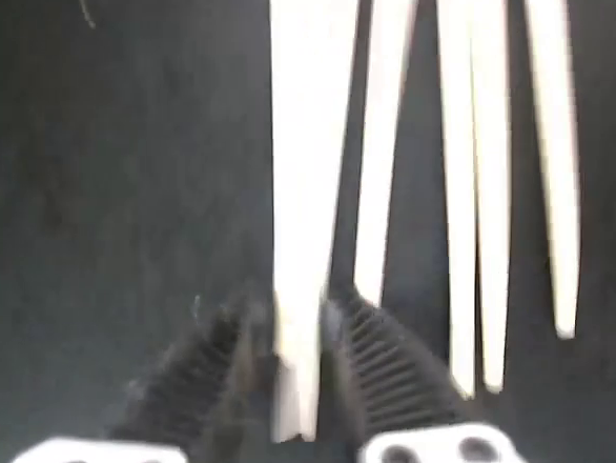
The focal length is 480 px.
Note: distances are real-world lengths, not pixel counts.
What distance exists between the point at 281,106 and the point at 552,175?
6.6cm

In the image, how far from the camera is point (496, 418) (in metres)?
0.14

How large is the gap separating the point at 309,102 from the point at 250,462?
101mm

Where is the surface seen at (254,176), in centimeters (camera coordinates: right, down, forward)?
(-1.2, -1.3, 11.0)

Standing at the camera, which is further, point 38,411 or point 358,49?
point 38,411

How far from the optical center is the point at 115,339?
0.397 ft

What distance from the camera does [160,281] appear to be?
11.7cm

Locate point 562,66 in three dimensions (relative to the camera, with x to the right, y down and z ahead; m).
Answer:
(0.056, -0.036, 0.106)

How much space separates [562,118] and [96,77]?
10.3 cm

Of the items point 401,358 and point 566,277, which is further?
point 566,277

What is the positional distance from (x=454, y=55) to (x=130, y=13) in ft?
0.23

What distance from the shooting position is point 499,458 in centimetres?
7.3

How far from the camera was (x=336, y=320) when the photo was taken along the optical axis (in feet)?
0.36

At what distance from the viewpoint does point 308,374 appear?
0.12 m

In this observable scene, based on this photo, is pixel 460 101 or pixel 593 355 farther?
pixel 593 355

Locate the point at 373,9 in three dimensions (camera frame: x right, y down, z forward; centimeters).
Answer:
(1.4, -4.6, 10.0)

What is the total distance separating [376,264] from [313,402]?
0.04 metres

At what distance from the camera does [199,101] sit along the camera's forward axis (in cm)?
10.4

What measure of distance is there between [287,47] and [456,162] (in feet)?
0.15

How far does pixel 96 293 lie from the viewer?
11.7cm

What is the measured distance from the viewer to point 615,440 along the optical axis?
145mm
